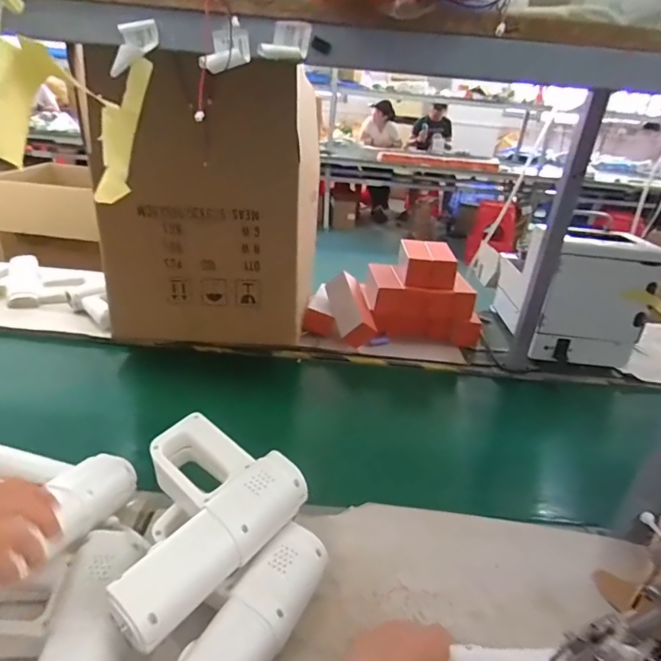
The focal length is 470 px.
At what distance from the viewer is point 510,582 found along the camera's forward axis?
530 mm

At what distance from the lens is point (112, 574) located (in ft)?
1.508

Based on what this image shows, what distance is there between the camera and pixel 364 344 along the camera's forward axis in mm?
1034

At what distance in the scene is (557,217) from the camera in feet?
2.719

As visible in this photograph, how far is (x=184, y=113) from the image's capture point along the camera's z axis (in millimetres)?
750

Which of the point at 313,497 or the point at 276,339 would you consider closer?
the point at 276,339

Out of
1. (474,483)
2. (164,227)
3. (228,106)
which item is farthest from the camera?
(474,483)

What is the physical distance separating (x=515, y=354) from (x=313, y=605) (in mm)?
711

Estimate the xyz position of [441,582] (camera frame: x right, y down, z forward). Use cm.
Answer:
(12.6, 28.6, 52.7)

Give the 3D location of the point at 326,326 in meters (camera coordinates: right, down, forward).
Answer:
(-0.010, -0.010, 1.054)

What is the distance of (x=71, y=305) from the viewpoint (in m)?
1.058

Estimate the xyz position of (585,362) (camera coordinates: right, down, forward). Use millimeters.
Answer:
(574, 72, 1052)

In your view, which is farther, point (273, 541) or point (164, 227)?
point (164, 227)

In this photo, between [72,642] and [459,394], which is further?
[459,394]

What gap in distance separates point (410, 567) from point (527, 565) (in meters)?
0.137

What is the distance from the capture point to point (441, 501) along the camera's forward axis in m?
1.231

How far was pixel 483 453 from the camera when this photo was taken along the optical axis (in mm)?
1138

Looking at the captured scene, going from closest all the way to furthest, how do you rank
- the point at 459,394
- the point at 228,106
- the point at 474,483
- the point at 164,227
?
the point at 228,106 < the point at 164,227 < the point at 459,394 < the point at 474,483

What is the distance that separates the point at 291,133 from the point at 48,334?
653 millimetres

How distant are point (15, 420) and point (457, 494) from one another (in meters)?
1.001

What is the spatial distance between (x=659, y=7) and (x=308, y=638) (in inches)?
27.94

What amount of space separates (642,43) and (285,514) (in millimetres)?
535

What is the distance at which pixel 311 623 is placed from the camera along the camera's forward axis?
0.490 meters
